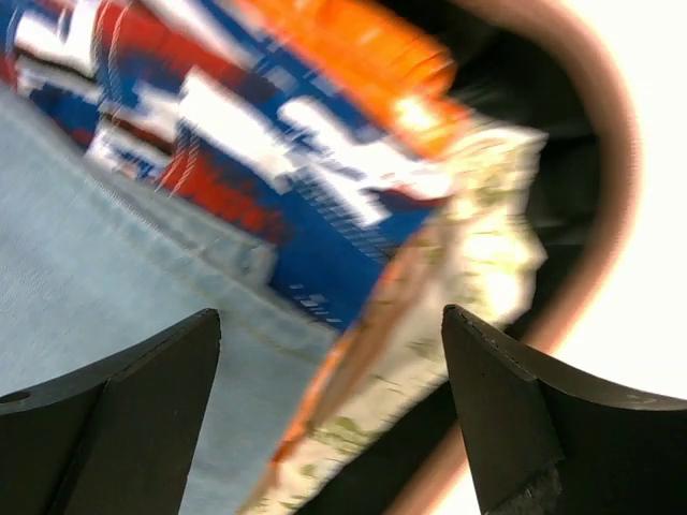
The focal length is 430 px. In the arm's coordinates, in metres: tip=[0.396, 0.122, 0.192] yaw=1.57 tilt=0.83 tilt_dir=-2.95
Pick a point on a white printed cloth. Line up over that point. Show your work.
White printed cloth: at (429, 311)
Going straight down, the gripper lands at: (346, 303)
Gap right in the picture ~ 0.034 m
Gap up in the picture ~ -0.008 m
Picture right, in the arm's axes = (cos(yaw), sin(yaw)) = (cos(1.57), sin(1.57)) = (0.001, 1.000)
Picture up, in the arm's axes = (-sin(yaw), cos(yaw)) = (-1.000, 0.001)
Move = gap right * picture right + gap up * picture up = 0.034 * (0.001, 1.000) + (-0.008) * (-1.000, 0.001) = (0.008, 0.034) m
Target = tip + move = (0.396, 0.122) + (0.008, 0.034) = (0.404, 0.156) m
Distance to move = sqrt(0.008**2 + 0.034**2) = 0.035 m
Lined up before moving (within 0.02 m)? 0.035 >= 0.02, so no
